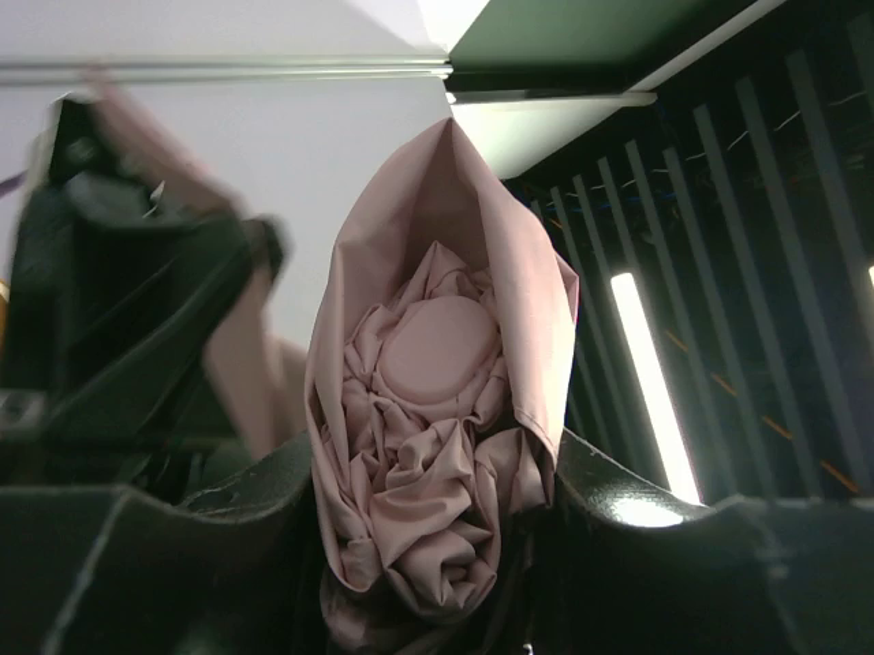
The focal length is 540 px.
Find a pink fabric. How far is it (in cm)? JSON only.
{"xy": [419, 476], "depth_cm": 7.6}
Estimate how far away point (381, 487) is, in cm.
7.9
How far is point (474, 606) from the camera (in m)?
0.075
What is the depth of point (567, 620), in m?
0.069
